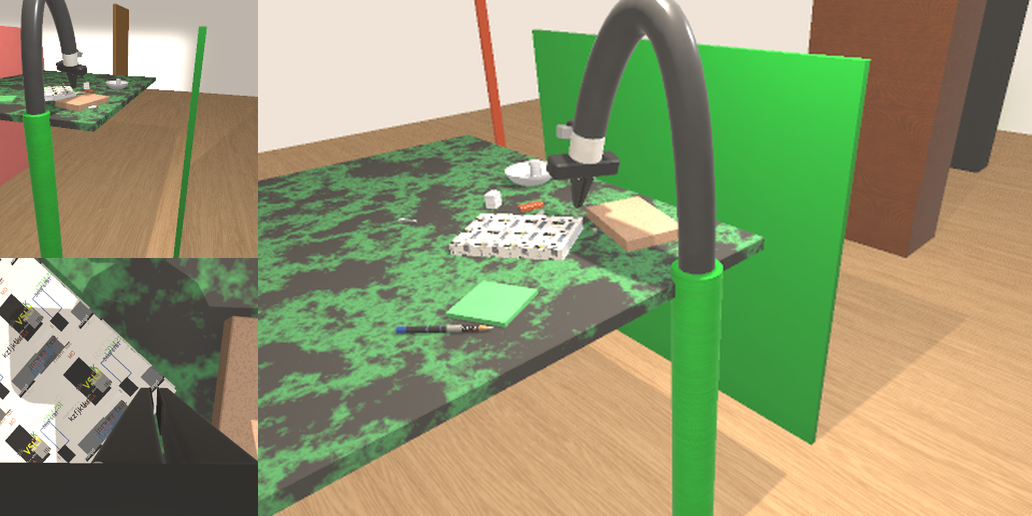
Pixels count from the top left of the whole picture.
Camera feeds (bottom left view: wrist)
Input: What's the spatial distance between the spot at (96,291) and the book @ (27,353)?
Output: about 2.4 inches
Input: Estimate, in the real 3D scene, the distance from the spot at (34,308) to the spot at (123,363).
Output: about 2.5 inches
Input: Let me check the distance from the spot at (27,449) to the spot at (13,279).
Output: about 4.2 inches
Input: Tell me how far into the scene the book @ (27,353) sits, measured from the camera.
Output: about 6.7 inches
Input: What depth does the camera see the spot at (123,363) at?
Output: about 6.4 inches
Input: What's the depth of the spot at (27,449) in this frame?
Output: about 6.9 inches
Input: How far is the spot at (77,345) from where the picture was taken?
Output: about 6.5 inches
